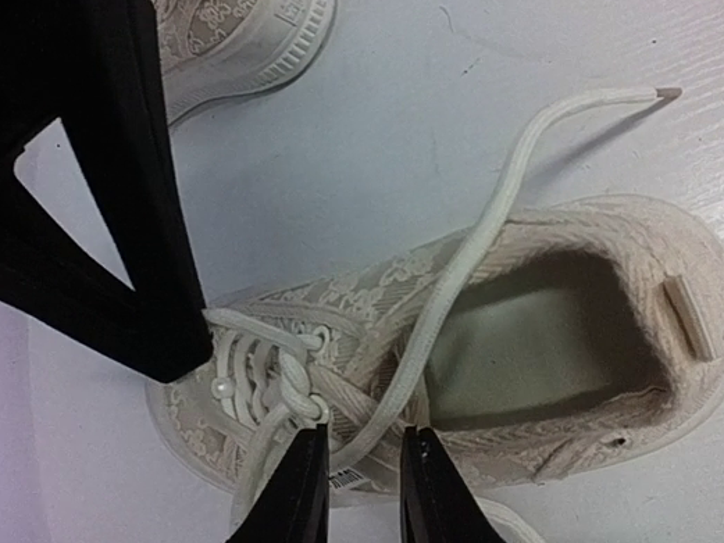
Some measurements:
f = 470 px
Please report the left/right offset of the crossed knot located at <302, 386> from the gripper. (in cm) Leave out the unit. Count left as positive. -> 1.8
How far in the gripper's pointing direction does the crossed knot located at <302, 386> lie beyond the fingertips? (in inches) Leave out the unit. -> 0.8
